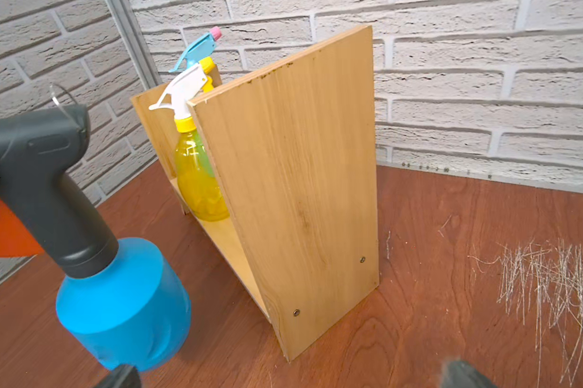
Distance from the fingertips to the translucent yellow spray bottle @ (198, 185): 373 millimeters.
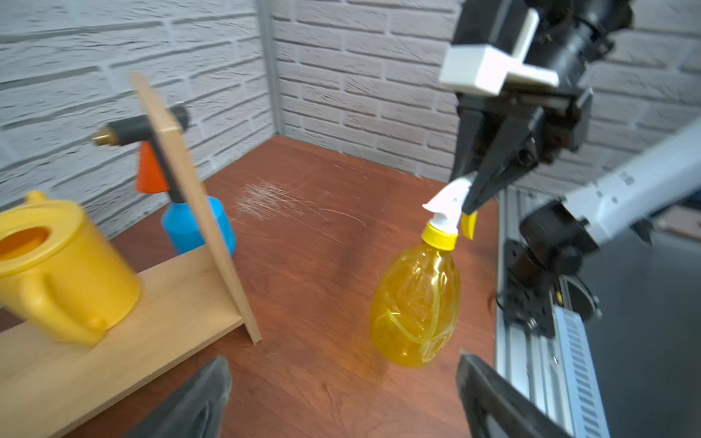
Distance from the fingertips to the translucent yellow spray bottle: 157 millimeters.
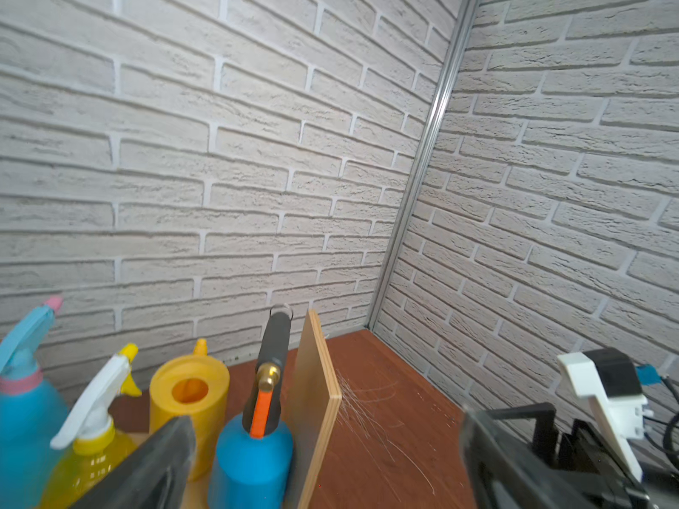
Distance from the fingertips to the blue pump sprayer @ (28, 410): 379 millimeters.
